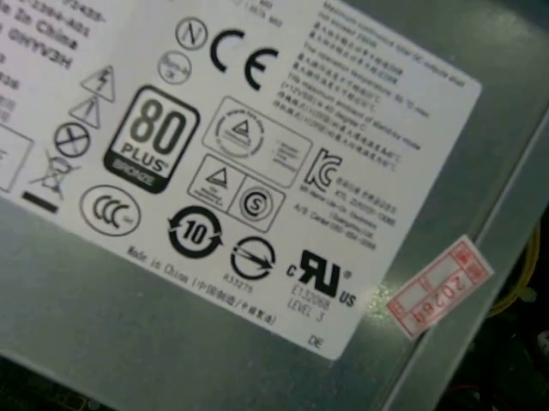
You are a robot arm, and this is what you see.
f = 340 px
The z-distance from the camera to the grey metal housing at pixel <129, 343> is 4.4 cm.
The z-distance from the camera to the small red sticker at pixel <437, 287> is 4.6 cm.
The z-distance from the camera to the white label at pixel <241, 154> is 4.4 cm.
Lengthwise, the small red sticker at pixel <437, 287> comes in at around 1.5 cm.
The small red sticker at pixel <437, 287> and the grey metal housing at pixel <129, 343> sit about 4.2 cm from each other.
